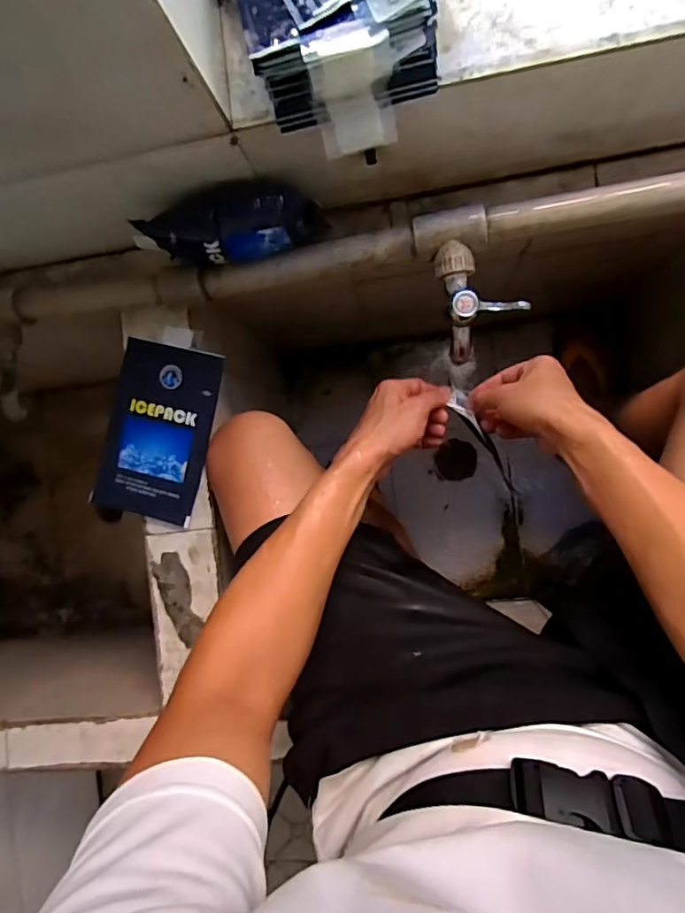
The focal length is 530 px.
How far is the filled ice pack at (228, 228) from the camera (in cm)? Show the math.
Endpoints: (145, 239), (313, 200)
Physical span ≈ 15.6 cm
Span in pixels = √((313 − 145)² + (239 − 200)²) = 172 px
Depth = focal length × physical span ÷ span in pixels = 530 × 15.6 ÷ 172 = 48.1 cm
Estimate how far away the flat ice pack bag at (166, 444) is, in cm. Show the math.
Endpoints: (182, 347), (143, 517)
Physical span ≈ 19.1 cm
Span in pixels = √((182 − 143)² + (517 − 347)²) = 174 px
Depth = focal length × physical span ÷ span in pixels = 530 × 19.1 ÷ 174 = 58.2 cm
